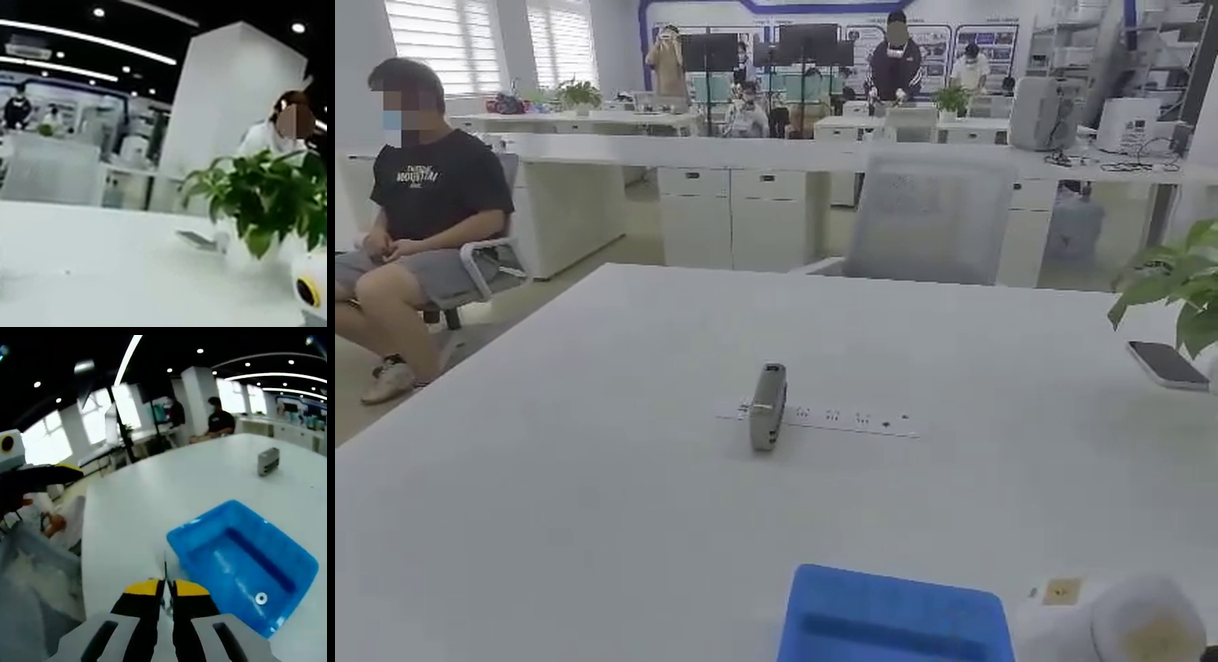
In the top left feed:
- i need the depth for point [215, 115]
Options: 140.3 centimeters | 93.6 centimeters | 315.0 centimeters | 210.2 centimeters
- 315.0 centimeters
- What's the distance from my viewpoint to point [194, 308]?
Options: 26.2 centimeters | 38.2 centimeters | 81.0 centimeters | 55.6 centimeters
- 55.6 centimeters
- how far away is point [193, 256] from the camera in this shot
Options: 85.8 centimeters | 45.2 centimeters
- 85.8 centimeters
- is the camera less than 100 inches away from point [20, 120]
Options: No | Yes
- No
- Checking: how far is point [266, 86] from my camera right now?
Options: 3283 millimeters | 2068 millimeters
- 3283 millimeters
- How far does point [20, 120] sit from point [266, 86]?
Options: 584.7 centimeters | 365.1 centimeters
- 365.1 centimeters
